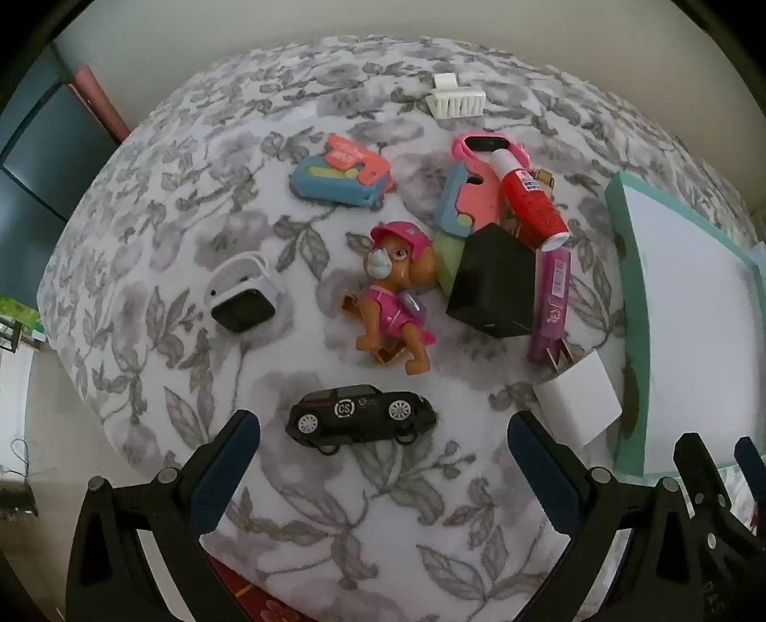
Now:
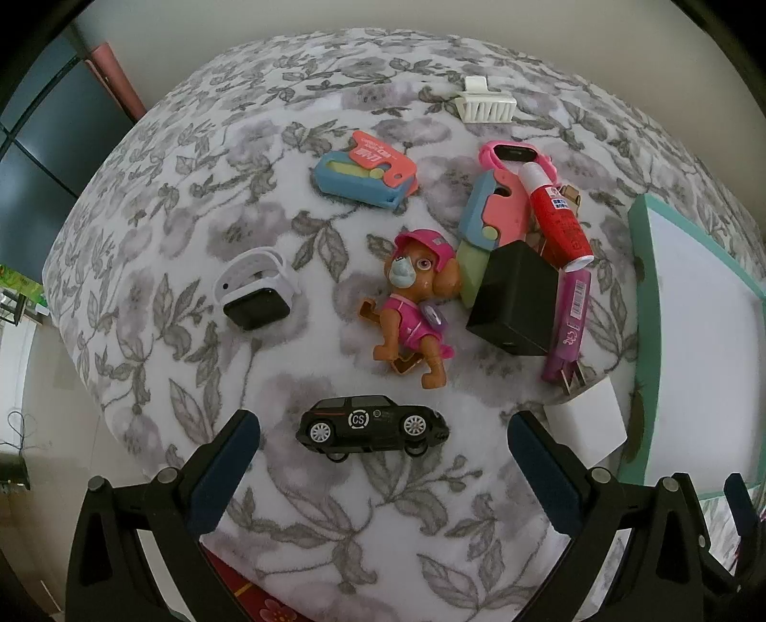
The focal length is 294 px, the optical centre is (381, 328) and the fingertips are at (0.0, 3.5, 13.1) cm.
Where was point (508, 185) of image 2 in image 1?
[480, 173]
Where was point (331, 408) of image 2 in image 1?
[317, 400]
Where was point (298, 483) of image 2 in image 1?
[293, 480]
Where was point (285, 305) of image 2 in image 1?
[270, 306]
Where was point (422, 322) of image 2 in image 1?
[401, 310]
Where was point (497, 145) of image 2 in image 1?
[468, 137]
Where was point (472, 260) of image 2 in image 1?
[449, 247]
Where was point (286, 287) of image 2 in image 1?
[269, 287]
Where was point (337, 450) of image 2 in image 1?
[327, 442]
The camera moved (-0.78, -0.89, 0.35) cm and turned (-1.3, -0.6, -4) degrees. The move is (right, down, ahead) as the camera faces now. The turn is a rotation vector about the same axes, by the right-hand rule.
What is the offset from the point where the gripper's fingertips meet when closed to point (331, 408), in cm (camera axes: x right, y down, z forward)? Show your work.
Same point in image 1: (317, 400)
Lens distortion: small
Corrected for the turn = (317, 400) rotated by (1.3, 0.6, 4) degrees = (316, 388)
Parallax in y = 388 − 408 = -20 px
Pixels from centre = 388 − 328 = 60 px
Depth = (focal length × move down − pixels from centre × move ahead) ÷ parallax = (294 × (-0.89) − 60 × 0.35) ÷ (-20) = (-261.66 − 21) ÷ (-20) = -282.66 ÷ (-20) = 14.1 cm
Right of the camera ≈ -2.5 cm
Down from the camera ≈ 4.0 cm
Offset = (right, down, depth) − fingertips = (-2.5, 4.0, 14.1) − (0.0, 3.5, 13.1) = (-2.5, 0.5, 1.0) cm
Between the fingers? maybe
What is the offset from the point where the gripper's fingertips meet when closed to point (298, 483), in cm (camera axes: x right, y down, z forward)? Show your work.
Same point in image 1: (293, 480)
Lens distortion: too large to triangulate
Depth by eye ≈ 15.1 cm
Right of the camera ≈ -4.9 cm
Down from the camera ≈ 9.1 cm
Offset = (right, down, depth) − fingertips = (-4.9, 9.1, 15.1) − (0.0, 3.5, 13.1) = (-4.9, 5.6, 2.0) cm
Between the fingers? no
